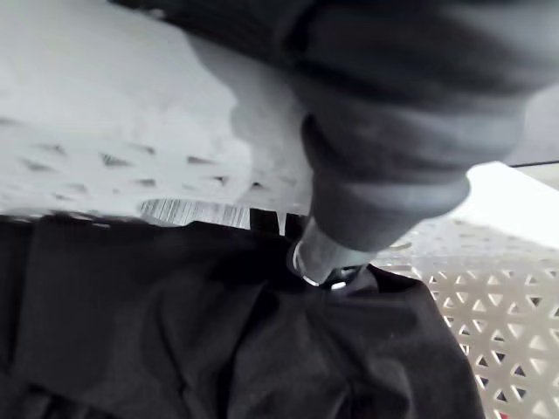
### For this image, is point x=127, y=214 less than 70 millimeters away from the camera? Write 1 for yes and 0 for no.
0

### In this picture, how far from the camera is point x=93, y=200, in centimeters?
About 9.8 centimeters

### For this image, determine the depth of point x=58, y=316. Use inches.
About 5.4 inches

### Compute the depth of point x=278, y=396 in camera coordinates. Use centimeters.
About 10.6 centimeters

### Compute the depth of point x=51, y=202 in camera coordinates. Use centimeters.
About 9.3 centimeters

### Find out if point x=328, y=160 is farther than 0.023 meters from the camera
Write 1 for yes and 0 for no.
1

